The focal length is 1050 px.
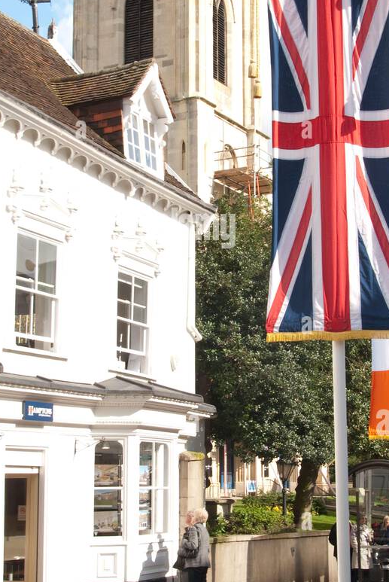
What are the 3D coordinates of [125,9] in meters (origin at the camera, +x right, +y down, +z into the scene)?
(-4.23, -17.20, 63.76)

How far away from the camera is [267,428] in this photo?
3284cm

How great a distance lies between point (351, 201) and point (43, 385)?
23.5 ft

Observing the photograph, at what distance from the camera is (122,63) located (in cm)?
6319

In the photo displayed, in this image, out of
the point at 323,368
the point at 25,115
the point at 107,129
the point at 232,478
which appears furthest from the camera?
the point at 232,478

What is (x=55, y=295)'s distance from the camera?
54.6 ft

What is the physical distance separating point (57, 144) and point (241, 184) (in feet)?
151

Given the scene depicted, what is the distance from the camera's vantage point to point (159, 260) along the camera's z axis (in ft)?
65.4

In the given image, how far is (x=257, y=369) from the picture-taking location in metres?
33.3

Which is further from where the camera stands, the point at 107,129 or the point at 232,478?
the point at 232,478

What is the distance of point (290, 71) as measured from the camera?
33.0 feet

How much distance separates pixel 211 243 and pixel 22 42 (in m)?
17.4

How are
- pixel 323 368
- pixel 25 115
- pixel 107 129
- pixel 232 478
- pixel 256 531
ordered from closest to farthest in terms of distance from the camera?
pixel 25 115 < pixel 107 129 < pixel 256 531 < pixel 323 368 < pixel 232 478

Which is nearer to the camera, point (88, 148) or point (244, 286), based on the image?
point (88, 148)

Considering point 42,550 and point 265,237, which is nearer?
point 42,550

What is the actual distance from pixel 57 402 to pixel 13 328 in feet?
4.58

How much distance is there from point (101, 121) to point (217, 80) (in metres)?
45.4

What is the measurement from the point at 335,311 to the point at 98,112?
1087 cm

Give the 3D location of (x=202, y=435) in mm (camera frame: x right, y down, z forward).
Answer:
(161, 3087, 22542)

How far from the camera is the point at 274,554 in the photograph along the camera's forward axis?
2446 cm

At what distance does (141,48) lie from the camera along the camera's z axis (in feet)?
206

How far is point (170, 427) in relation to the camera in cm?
1846

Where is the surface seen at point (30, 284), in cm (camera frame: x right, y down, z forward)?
(-252, -11, 1616)
